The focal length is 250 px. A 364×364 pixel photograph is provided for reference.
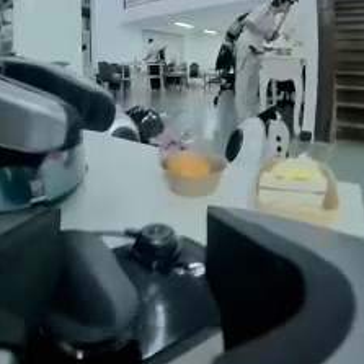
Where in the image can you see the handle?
[77, 302]

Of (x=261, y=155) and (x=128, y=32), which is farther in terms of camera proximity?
(x=128, y=32)

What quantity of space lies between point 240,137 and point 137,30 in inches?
275.03

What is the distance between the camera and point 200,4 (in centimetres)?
539.4

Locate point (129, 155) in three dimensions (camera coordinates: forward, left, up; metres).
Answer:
(0.594, 0.125, 0.060)

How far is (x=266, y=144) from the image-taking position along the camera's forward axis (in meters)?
1.167

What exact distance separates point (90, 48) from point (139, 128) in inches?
226.44

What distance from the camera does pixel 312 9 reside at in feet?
5.584

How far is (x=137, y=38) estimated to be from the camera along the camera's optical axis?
6.456m

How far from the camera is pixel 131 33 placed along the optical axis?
6.466m

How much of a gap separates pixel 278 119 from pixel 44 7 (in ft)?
3.895

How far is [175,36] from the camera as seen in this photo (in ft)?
21.395

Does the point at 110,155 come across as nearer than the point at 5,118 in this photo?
No

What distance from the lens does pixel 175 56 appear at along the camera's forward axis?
22.138ft

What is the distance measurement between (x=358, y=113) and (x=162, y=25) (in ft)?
20.861

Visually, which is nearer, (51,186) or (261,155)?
(51,186)

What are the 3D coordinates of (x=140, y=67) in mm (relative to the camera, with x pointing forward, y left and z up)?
(5765, 994, 2878)

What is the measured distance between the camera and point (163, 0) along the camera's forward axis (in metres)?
5.696
